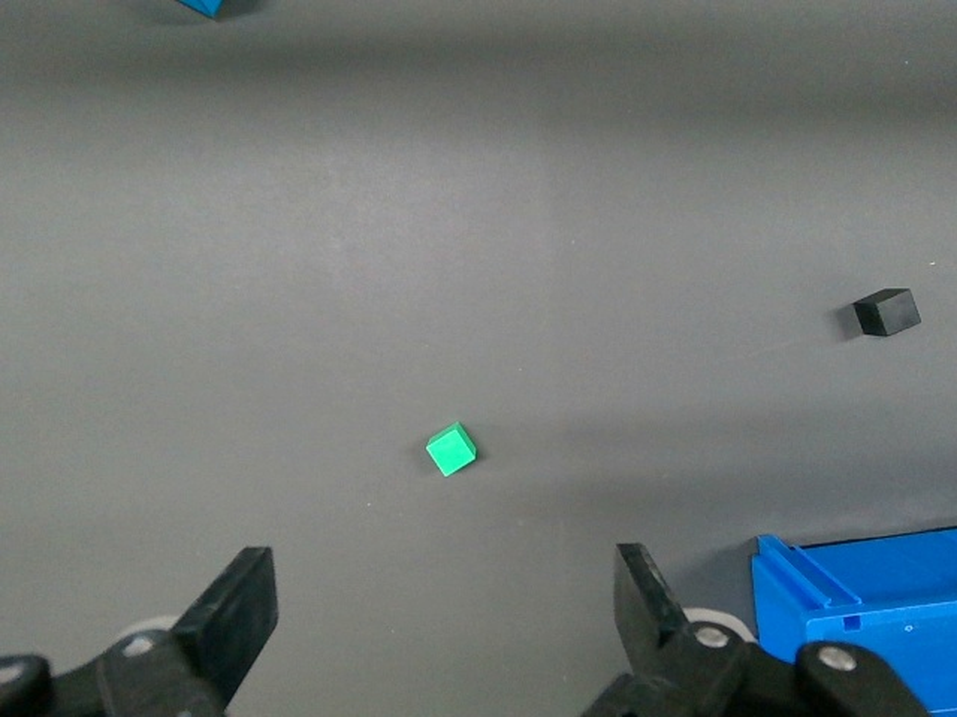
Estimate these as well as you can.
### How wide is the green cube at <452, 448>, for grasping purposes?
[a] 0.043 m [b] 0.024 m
[a] 0.043 m

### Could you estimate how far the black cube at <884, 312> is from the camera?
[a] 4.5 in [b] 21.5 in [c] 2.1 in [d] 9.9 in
[b] 21.5 in

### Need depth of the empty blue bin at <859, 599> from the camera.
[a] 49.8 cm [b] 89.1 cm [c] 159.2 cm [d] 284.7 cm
[a] 49.8 cm

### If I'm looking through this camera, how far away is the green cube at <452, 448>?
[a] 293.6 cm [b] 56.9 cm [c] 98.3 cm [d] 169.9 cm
[b] 56.9 cm

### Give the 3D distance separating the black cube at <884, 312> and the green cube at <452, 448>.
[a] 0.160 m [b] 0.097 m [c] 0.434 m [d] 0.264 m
[c] 0.434 m

